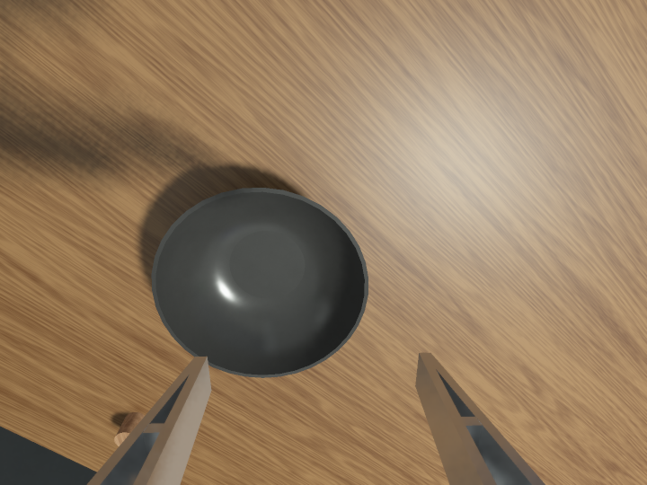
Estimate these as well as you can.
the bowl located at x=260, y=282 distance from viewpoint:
13 inches.
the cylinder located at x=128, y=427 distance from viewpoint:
14 inches.
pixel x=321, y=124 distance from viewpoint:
11 inches.
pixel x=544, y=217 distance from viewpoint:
13 inches.
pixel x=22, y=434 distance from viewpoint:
15 inches.
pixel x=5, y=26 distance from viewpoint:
10 inches.
